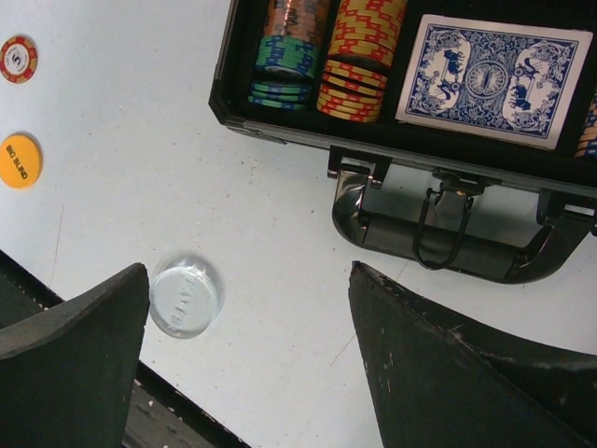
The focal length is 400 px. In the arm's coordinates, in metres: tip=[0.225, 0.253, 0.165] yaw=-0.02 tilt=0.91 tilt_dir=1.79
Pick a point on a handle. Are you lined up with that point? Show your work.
Handle: at (486, 259)
Where the gripper would land, going straight down: (308, 247)
Gap right in the picture ≈ 0.112 m
Gap up in the picture ≈ -0.004 m
Picture right, in the arm's axes = (cos(yaw), sin(yaw)) = (cos(-0.02), sin(-0.02)) = (1.000, -0.020)
Picture up, in the arm's axes = (-sin(yaw), cos(yaw)) = (0.020, 1.000)
Move = gap right × picture right + gap up × picture up = 0.112 × (1.000, -0.020) + (-0.004) × (0.020, 1.000) = (0.112, -0.006) m
New position = tip + move = (0.225, 0.253) + (0.112, -0.006) = (0.337, 0.247) m
Distance to move = √(0.112² + (-0.006)²) = 0.112 m
Lined up (within 0.02 m)? 0.112 ≥ 0.02, so no
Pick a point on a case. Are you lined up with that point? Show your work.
Case: at (588, 189)
Where the gripper would land, going straight down: (308, 247)
Gap right in the picture ≈ 0.150 m
Gap up in the picture ≈ 0.036 m
Picture right, in the arm's axes = (cos(yaw), sin(yaw)) = (cos(-0.02), sin(-0.02)) = (1.000, -0.020)
Picture up, in the arm's axes = (-sin(yaw), cos(yaw)) = (0.020, 1.000)
Move = gap right × picture right + gap up × picture up = 0.150 × (1.000, -0.020) + 0.036 × (0.020, 1.000) = (0.151, 0.033) m
New position = tip + move = (0.225, 0.253) + (0.151, 0.033) = (0.376, 0.286) m
Distance to move = √(0.151² + 0.033²) = 0.155 m
Lined up (within 0.02 m)? 0.155 ≥ 0.02, so no
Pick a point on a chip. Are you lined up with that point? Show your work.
Chip: at (20, 50)
Where the gripper would land, going straight down: (308, 247)
Gap right in the picture ≈ -0.252 m
Gap up in the picture ≈ 0.169 m
Picture right, in the arm's axes = (cos(yaw), sin(yaw)) = (cos(-0.02), sin(-0.02)) = (1.000, -0.020)
Picture up, in the arm's axes = (-sin(yaw), cos(yaw)) = (0.020, 1.000)
Move = gap right × picture right + gap up × picture up = -0.252 × (1.000, -0.020) + 0.169 × (0.020, 1.000) = (-0.249, 0.174) m
New position = tip + move = (0.225, 0.253) + (-0.249, 0.174) = (-0.024, 0.427) m
Distance to move = √((-0.249)² + 0.174²) = 0.304 m
Lined up (within 0.02 m)? 0.304 ≥ 0.02, so no
